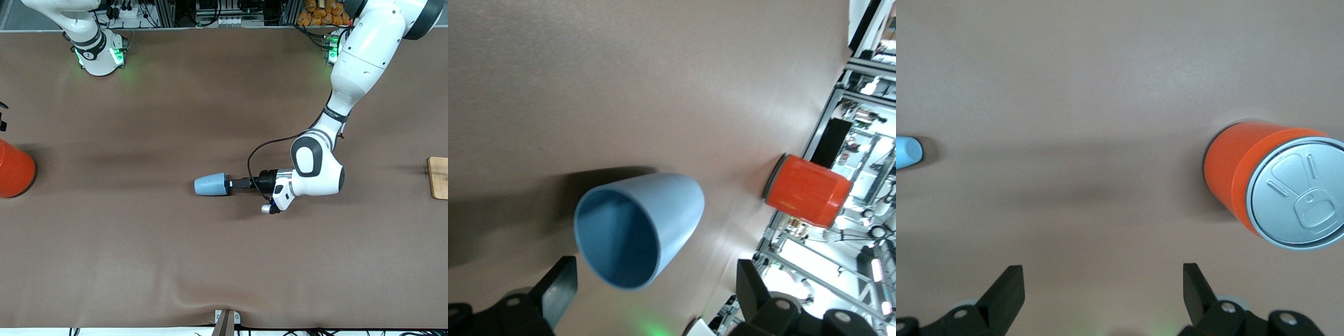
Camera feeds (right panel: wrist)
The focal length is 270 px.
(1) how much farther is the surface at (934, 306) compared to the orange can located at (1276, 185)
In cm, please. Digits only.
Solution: 32.2
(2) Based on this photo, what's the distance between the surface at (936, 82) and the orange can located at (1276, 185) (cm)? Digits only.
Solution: 65.7
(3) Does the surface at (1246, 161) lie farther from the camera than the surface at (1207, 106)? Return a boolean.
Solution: false
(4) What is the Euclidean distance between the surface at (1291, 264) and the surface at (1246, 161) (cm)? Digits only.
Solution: 39.0
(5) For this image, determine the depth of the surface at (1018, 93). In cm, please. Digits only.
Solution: 55.5
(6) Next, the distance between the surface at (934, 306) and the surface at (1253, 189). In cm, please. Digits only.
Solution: 80.5
